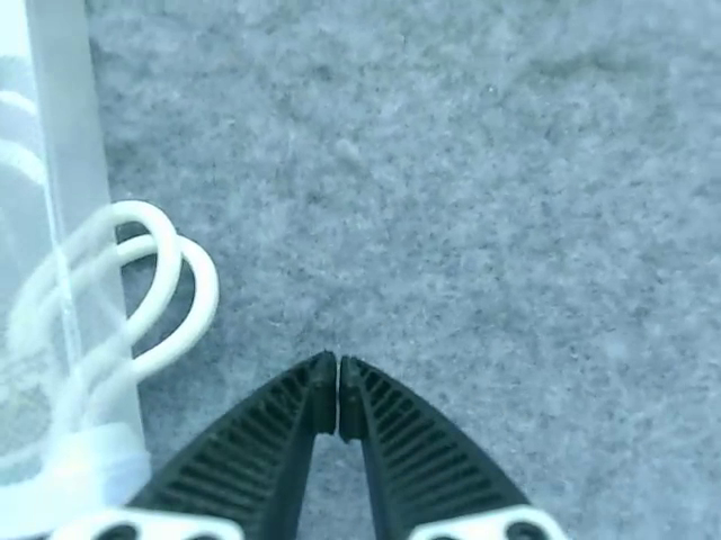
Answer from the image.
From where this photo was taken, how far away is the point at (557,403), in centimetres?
Somewhere near 14.1 cm.
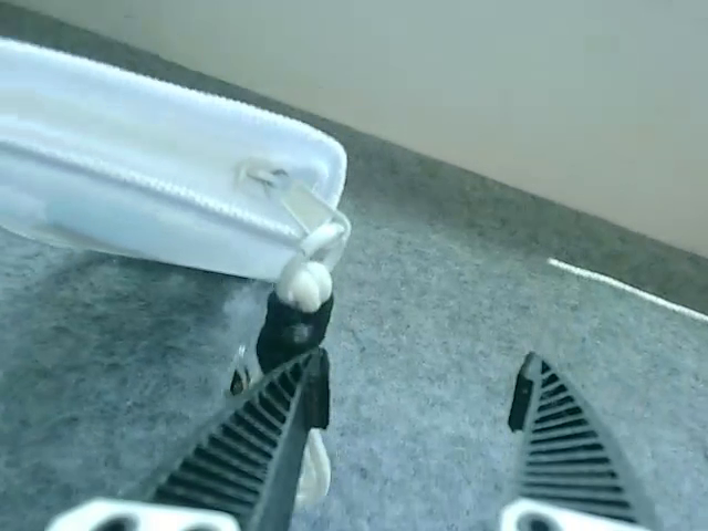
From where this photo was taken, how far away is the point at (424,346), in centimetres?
Somewhere near 31.0 cm.
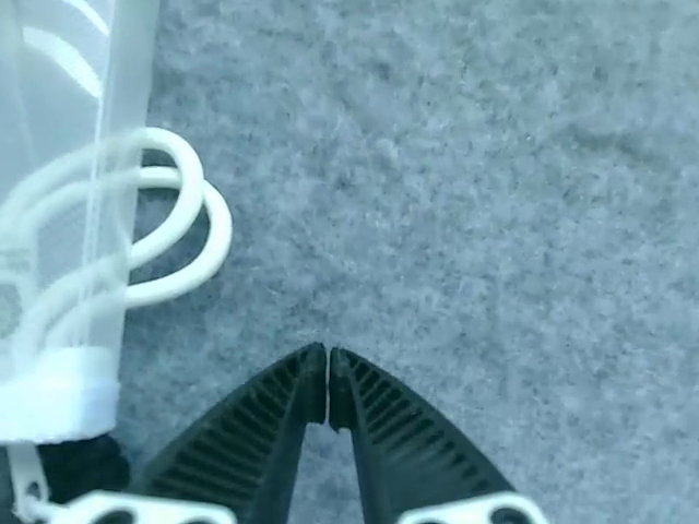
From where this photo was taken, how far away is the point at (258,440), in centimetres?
Somewhere near 9.3 cm.
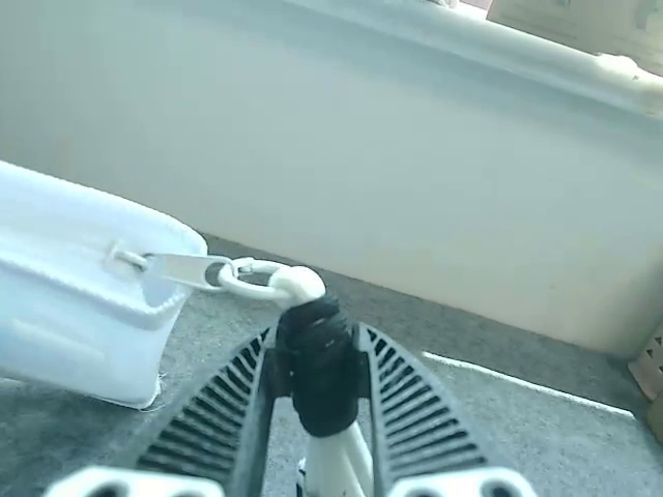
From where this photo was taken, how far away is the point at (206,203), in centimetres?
Somewhere near 47.1 cm.
